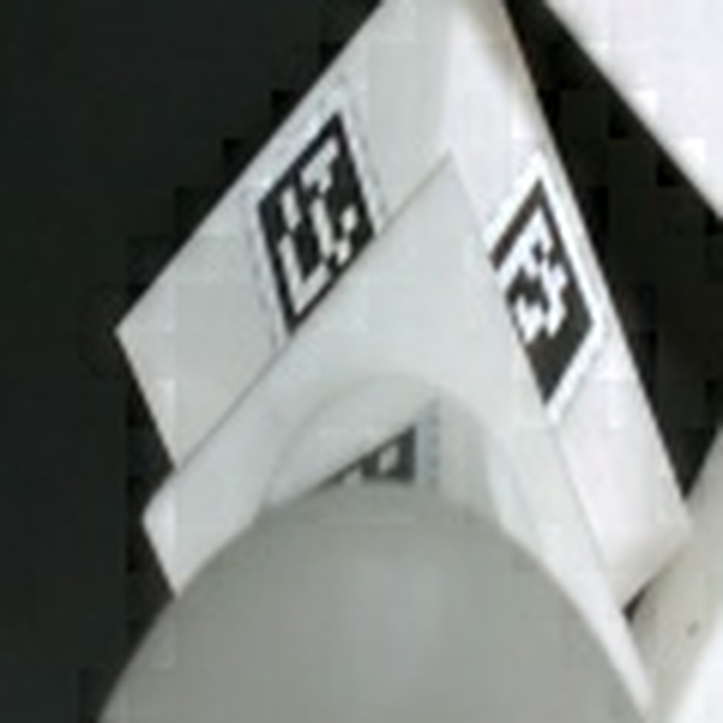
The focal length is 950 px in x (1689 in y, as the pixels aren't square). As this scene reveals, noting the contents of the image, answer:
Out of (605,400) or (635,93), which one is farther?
(605,400)

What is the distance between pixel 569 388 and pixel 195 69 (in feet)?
0.275

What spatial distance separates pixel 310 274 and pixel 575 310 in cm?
5.1

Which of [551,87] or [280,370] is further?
[551,87]

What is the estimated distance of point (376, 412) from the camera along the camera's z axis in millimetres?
137

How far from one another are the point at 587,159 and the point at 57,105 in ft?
0.359

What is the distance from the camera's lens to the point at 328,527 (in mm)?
83

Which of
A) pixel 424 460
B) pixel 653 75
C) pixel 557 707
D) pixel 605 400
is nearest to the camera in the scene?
pixel 557 707

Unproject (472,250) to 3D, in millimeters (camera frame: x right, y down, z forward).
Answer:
(16, -9, 134)

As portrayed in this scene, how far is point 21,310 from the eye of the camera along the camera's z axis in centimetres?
20.6

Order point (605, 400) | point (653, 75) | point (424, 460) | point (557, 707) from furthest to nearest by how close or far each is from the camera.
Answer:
point (605, 400)
point (653, 75)
point (424, 460)
point (557, 707)

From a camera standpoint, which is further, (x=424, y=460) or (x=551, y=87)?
(x=551, y=87)

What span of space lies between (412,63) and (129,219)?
0.064 m

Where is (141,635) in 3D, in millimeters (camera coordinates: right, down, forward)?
(-49, 34, 213)

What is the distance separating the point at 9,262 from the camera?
204mm

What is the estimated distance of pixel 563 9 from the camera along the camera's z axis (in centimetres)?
16.1

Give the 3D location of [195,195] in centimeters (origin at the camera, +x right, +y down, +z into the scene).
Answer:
(-3.5, -1.9, 19.9)

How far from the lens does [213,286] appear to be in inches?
7.59

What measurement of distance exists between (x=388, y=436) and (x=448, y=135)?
0.176ft

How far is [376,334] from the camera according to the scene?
13.7 cm

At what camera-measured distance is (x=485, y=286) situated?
135 mm

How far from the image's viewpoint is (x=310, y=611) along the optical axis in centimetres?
7.9

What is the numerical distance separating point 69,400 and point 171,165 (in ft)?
0.123
